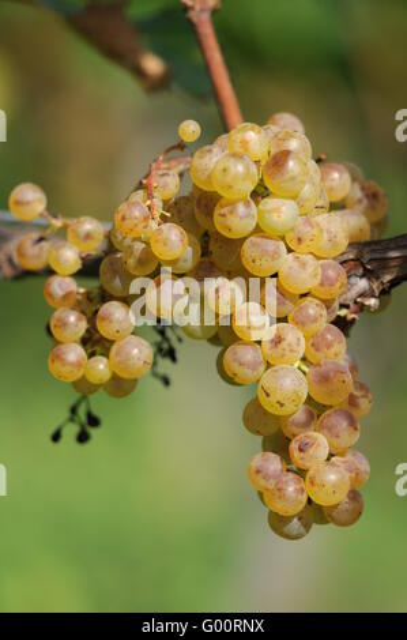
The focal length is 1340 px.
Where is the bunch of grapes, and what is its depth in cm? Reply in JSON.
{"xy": [238, 293], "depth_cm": 40.1}
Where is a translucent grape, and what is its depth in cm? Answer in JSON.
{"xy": [282, 390], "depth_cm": 39.5}
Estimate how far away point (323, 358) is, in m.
0.407
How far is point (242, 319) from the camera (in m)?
0.397
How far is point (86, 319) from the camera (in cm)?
43.3
